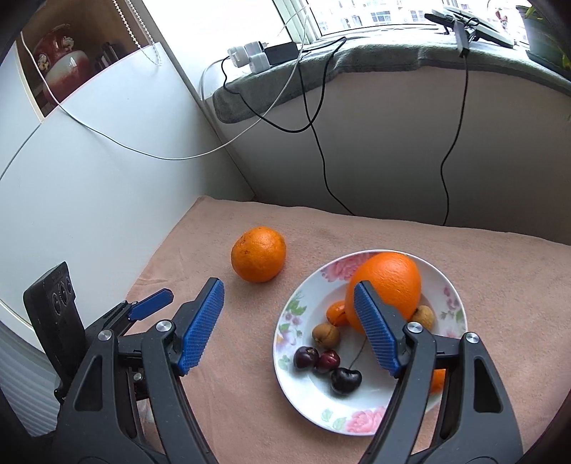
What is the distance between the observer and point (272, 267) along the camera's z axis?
0.826ft

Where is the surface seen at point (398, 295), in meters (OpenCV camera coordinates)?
(0.084, 0.052, 0.143)

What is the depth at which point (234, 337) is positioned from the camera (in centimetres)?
24.0

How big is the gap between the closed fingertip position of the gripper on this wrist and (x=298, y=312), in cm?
9.4

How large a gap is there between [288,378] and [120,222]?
0.40 m

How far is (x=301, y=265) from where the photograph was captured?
0.895 ft

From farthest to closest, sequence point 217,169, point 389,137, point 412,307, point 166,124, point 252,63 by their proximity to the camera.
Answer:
1. point 217,169
2. point 166,124
3. point 252,63
4. point 389,137
5. point 412,307

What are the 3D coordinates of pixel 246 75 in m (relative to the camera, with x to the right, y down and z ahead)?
(-0.086, -0.317, 0.381)

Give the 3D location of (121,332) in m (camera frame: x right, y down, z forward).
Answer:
(-0.171, 0.111, 0.160)

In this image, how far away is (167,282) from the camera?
35.2 cm

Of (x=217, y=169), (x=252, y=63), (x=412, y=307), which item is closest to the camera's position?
(x=412, y=307)

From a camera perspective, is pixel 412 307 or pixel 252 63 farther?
pixel 252 63

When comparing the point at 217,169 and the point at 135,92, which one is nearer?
the point at 135,92

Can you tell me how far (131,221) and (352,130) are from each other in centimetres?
44.3

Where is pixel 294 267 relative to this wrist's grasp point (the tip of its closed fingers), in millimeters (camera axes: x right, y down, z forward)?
(9, 16, 146)

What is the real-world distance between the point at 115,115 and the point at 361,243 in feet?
1.57

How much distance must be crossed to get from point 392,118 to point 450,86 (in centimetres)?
11.0

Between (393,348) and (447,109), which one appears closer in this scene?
(393,348)

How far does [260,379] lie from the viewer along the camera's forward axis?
0.19 metres

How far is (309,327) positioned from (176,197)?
0.40 metres

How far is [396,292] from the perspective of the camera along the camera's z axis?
0.14 metres

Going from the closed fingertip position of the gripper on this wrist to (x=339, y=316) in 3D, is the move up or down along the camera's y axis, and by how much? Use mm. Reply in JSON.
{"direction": "down", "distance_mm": 50}

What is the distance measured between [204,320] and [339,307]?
0.478 ft

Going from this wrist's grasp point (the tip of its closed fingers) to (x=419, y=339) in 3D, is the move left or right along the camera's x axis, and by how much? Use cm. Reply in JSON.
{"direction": "right", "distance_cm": 4.8}

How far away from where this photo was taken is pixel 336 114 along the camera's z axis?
31.7cm

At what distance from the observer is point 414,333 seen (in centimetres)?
6.6

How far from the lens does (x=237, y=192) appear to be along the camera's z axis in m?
0.59
